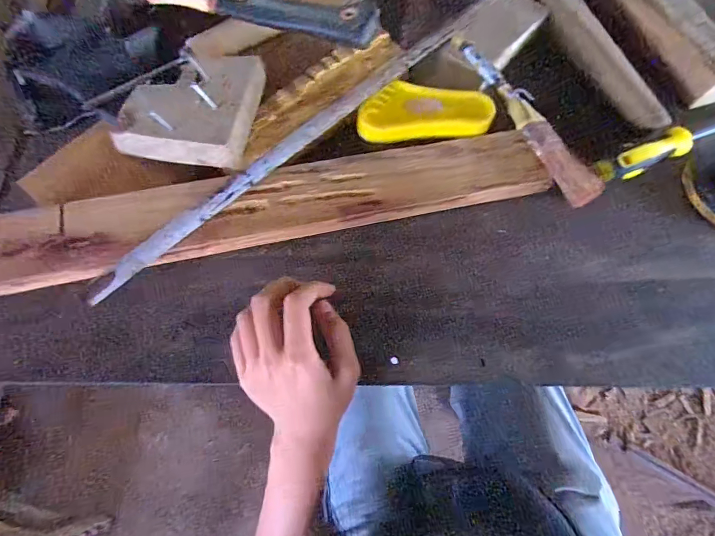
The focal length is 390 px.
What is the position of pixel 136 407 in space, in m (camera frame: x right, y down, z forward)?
(-0.170, 0.107, 0.290)

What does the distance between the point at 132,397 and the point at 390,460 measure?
0.321m

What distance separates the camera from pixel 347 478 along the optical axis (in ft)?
1.498

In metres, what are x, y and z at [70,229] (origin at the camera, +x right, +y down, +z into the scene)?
(-0.227, -0.031, 0.297)

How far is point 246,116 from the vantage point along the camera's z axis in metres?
0.327

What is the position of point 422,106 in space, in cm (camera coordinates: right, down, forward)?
(5.9, -15.0, 37.2)

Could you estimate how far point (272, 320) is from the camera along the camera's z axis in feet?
0.877

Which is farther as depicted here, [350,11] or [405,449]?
[405,449]

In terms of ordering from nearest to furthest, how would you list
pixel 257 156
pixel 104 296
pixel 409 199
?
pixel 104 296, pixel 257 156, pixel 409 199

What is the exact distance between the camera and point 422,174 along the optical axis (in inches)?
14.33

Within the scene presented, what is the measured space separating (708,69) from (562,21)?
0.496ft

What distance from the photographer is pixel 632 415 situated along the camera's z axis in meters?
1.049

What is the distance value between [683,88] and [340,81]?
0.372 m

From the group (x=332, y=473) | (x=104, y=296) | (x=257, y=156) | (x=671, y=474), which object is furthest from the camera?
(x=671, y=474)

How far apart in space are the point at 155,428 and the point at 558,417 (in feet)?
1.641

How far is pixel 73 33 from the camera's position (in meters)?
0.357

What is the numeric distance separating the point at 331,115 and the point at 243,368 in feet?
0.744

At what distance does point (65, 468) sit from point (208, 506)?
0.124m

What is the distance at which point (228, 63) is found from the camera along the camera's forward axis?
34.7 cm

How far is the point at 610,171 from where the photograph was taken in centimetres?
37.8

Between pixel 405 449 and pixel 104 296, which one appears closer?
pixel 104 296

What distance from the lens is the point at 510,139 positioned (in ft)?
1.214

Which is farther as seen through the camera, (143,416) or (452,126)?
(452,126)
